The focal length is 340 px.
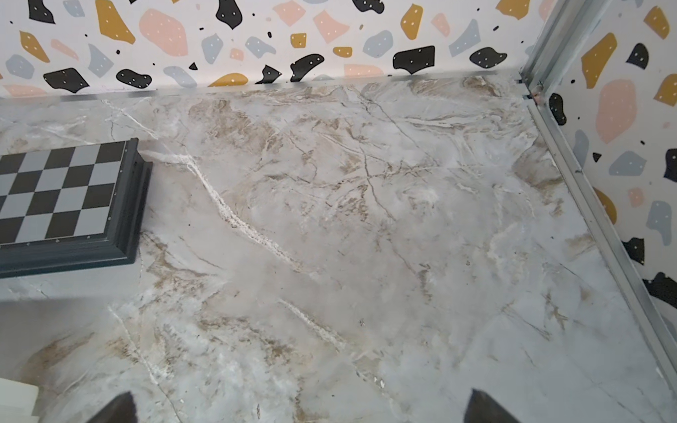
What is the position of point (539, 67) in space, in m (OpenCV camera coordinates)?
(0.261, -0.177, 0.479)

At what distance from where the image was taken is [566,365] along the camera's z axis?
0.283 metres

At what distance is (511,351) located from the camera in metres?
0.287

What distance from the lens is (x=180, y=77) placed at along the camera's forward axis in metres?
0.465

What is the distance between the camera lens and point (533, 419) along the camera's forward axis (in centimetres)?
26.1

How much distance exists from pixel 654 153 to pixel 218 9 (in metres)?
0.492

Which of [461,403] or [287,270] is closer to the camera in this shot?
[461,403]

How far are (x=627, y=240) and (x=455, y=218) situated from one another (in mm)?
200

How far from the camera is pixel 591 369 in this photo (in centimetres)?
28.2

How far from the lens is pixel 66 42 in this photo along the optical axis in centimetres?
41.0

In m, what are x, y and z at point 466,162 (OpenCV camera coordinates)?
(0.139, -0.050, 0.391)

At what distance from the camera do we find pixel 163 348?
0.272 m

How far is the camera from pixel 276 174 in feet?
1.229

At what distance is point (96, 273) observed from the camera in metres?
0.304

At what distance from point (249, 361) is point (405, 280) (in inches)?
6.01

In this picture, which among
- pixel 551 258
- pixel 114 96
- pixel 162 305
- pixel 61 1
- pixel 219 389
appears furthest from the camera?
pixel 114 96

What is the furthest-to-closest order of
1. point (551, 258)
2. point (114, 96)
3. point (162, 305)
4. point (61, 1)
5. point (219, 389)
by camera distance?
1. point (114, 96)
2. point (61, 1)
3. point (551, 258)
4. point (162, 305)
5. point (219, 389)

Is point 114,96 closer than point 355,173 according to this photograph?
No

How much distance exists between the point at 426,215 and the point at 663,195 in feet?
0.736

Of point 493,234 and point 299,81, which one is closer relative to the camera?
point 493,234

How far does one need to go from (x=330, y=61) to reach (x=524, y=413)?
0.422 metres

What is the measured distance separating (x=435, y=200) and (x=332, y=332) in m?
0.169

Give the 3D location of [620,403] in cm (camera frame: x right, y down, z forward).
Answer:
(20.7, 13.4, 27.0)
